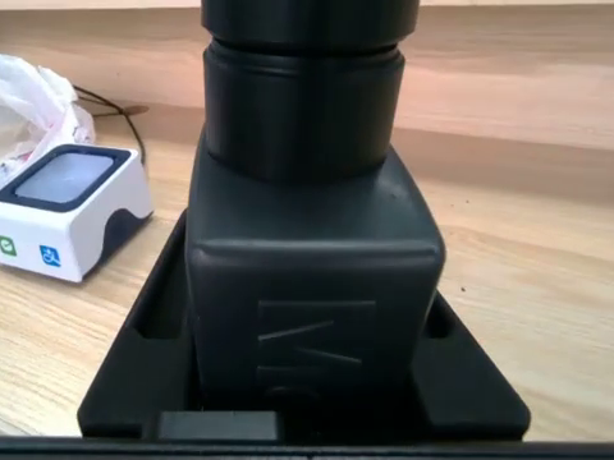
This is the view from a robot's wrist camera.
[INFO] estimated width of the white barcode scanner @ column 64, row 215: 14 cm.
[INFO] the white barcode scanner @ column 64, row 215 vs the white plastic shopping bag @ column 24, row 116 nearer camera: The white barcode scanner.
